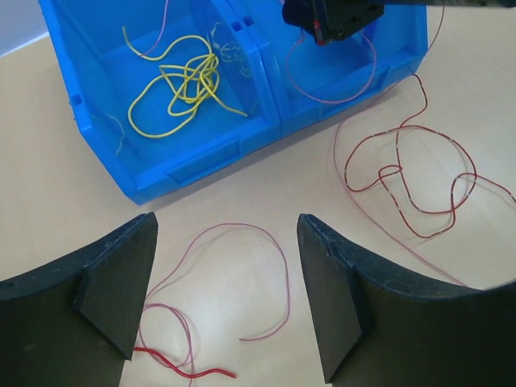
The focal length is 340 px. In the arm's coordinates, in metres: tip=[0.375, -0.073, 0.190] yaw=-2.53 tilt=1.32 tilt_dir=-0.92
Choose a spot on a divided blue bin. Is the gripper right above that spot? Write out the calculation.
Divided blue bin: at (86, 3)
Going straight down, the gripper lands at: (260, 281)
Gap right in the image ≈ -0.173 m
Gap up in the image ≈ 0.281 m
Image right, in the arm's axes = (cos(yaw), sin(yaw)) = (cos(-2.53), sin(-2.53)) = (-0.819, -0.574)
Image up, in the arm's axes = (-sin(yaw), cos(yaw)) = (0.574, -0.819)
Move = gap right * image right + gap up * image up = -0.173 * (-0.819, -0.574) + 0.281 * (0.574, -0.819) = (0.303, -0.131) m
New position = tip + move = (0.375, -0.073) + (0.303, -0.131) = (0.678, -0.204) m
Length of the move = sqrt(0.303^2 + (-0.131)^2) = 0.330 m
Lined up (within 0.02 m)? 0.330 >= 0.02, so no
